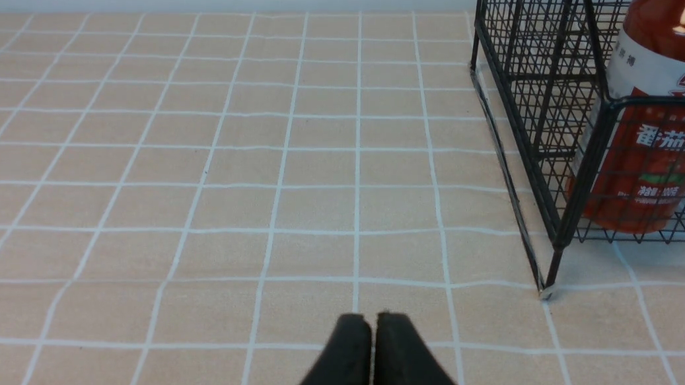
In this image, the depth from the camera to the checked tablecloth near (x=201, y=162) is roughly 38.6 cm.
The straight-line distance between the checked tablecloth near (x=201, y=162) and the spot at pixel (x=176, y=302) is 11.4 cm.
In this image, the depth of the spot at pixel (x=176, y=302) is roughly 29.8 cm.
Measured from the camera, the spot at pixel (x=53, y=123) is 42.0 cm away.
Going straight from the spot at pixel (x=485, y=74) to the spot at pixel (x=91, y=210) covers 30.1 cm.
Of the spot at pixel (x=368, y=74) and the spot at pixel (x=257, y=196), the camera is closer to the spot at pixel (x=257, y=196).
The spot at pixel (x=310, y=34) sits 52.3 cm from the camera.
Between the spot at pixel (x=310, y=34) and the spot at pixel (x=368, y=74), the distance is 8.4 cm.
